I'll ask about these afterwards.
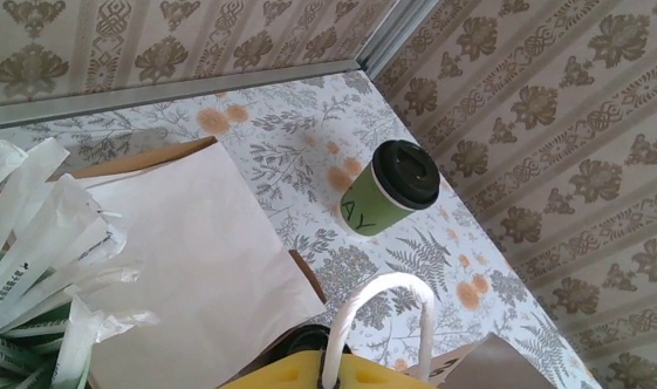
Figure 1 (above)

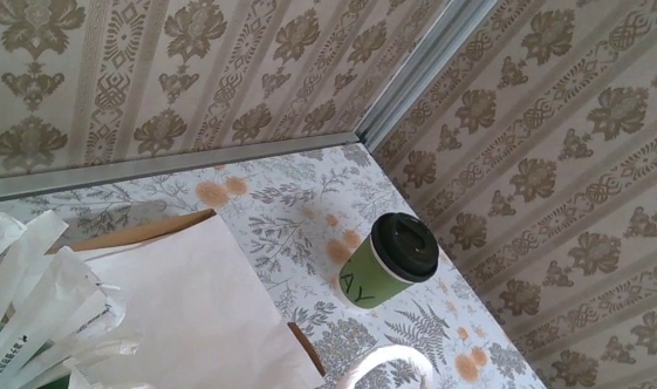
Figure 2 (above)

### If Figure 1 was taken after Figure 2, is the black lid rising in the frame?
Yes.

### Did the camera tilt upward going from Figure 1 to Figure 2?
Yes.

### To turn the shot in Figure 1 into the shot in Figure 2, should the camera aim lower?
No.

